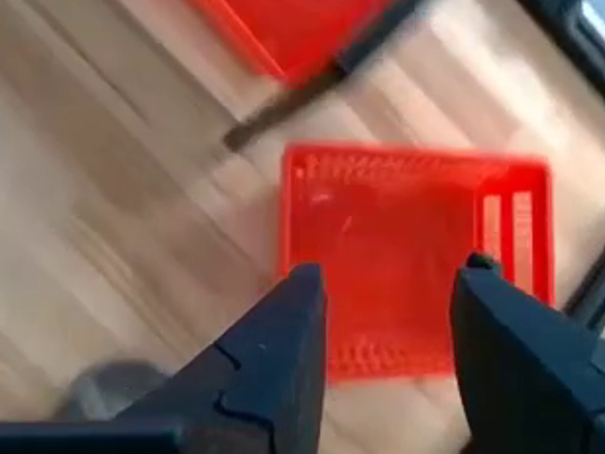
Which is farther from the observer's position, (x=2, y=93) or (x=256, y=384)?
(x=2, y=93)

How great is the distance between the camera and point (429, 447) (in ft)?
1.269

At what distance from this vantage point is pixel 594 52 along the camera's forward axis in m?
0.416

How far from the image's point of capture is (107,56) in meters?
0.340

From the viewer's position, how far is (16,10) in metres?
0.326

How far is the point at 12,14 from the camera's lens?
12.82 inches

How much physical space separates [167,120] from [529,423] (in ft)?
0.993

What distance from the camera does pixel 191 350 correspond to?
0.349 m

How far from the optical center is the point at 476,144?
401 mm

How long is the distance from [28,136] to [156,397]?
0.297 m

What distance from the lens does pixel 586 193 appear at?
0.427m

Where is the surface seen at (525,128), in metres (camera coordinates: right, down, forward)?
(0.149, -0.065, 0.413)

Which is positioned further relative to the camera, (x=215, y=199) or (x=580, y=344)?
(x=215, y=199)

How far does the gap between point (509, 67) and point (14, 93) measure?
29.9cm

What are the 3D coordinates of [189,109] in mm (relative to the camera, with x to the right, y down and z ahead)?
(-62, -66, 352)

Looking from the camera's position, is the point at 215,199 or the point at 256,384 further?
the point at 215,199

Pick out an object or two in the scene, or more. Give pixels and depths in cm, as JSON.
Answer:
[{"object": "red basket", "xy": [417, 256], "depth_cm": 38.5}]

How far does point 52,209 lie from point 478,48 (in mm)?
275
